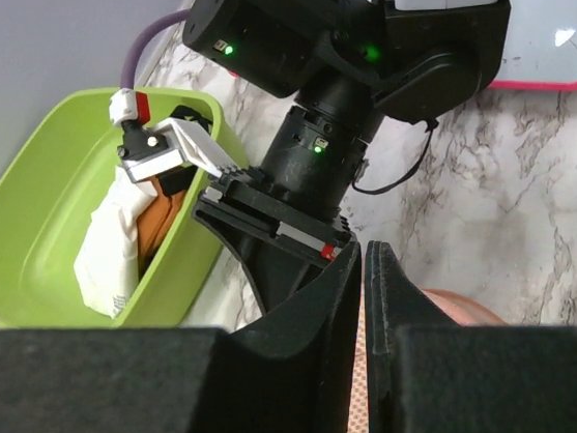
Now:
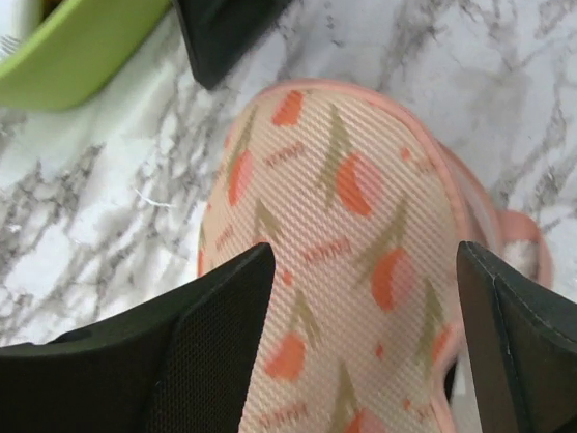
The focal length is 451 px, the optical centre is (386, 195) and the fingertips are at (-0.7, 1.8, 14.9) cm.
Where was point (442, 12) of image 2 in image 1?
[437, 179]
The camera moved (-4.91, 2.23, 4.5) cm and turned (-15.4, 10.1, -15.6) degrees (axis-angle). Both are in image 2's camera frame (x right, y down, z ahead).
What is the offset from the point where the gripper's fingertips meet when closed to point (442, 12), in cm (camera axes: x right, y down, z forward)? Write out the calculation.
Match in image 1: (437, 179)
Lens distortion: small
Without the rotation = (437, 179) rotated by (15.4, -10.1, 15.6) degrees = (378, 59)
Disparity in x = 378 - 442 = -64 px
Pixels from centre = 378 - 386 = -8 px
Depth = (focal length * move right - pixels from centre * move ahead) / disparity = (451 * (-4.91) - (-8) * 4.5) / (-64) = (-2214.41 - (-36)) / (-64) = -2178.41 / (-64) = 34.0 cm
Right of the camera = (x - centre x) * depth / focal length = (442 - 386) * 34.0 / 451 = 4.2 cm
Down from the camera = (y - centre y) * depth / focal length = (12 - 195) * 34.0 / 451 = -13.8 cm
From the fingertips = (right, down, depth) - fingertips = (4.2, -13.8, 34.0) - (-0.7, 1.8, 14.9) = (4.9, -15.6, 19.1) cm
Is that point where the fingertips would close? no
